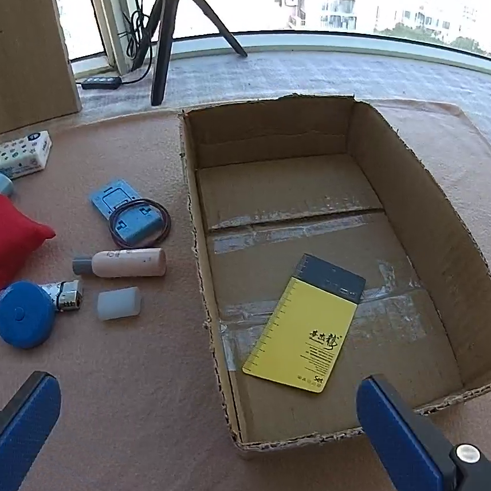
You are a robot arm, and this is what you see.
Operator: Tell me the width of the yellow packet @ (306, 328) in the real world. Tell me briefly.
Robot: That'd be about 0.049 m.
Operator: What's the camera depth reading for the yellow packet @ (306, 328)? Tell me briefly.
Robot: Roughly 0.215 m.
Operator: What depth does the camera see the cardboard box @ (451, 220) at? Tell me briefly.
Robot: Somewhere near 0.190 m.
